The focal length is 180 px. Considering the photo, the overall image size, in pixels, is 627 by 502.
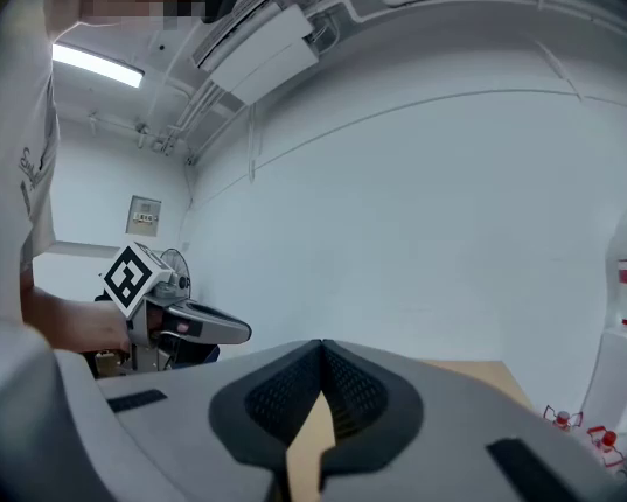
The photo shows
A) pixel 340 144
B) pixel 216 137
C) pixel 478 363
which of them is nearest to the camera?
pixel 478 363

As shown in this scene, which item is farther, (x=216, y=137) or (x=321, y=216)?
(x=216, y=137)

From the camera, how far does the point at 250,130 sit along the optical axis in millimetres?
1561

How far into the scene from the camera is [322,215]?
3.468ft

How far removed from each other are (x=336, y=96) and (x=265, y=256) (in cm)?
137.7

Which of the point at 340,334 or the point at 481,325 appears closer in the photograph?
the point at 481,325

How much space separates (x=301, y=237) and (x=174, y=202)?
8.420 ft

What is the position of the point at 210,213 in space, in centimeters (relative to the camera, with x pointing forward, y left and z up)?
(202.2, 127.6, 47.0)

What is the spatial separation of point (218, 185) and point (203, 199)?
44.6 cm

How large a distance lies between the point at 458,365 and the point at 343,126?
4.873ft

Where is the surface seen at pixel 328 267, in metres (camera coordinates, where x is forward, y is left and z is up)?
(0.996, -0.086, -0.096)

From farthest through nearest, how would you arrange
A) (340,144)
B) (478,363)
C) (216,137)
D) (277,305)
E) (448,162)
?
(216,137) > (277,305) > (340,144) > (448,162) > (478,363)

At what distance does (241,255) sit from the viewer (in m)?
1.51

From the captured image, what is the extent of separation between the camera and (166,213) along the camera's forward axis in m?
2.30

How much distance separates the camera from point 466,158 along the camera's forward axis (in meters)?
0.61

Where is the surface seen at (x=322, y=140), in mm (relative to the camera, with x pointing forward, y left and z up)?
(1134, -57, 782)

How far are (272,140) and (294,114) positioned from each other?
0.31m

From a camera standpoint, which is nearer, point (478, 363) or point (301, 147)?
point (478, 363)

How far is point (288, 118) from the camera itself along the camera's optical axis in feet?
4.62

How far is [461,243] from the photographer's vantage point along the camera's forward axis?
62.0 centimetres

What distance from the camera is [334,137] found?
1.08 meters

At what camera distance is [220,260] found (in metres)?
1.74

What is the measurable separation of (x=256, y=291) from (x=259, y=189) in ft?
2.81
